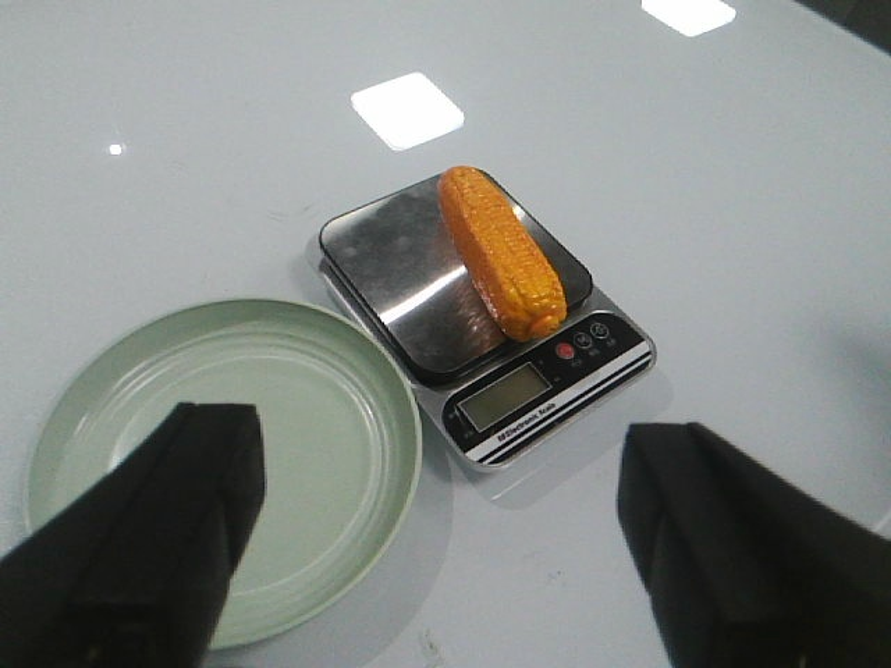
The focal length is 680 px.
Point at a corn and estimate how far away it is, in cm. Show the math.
Pixel: (515, 279)
Edge pixels: (468, 272), (528, 232)
Span in the image = sqrt((528 - 468)^2 + (272 - 232)^2) = 72 px
Actual span ≈ 4.3 cm
Depth = focal length * actual span / span in the image = 680 * 4.3 / 72 = 40.6 cm
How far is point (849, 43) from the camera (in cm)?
71.5
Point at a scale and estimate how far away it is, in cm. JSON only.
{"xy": [496, 393], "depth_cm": 39.3}
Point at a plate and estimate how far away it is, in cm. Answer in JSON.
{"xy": [332, 400], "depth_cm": 40.1}
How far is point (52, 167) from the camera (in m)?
0.518
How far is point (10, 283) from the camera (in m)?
0.448
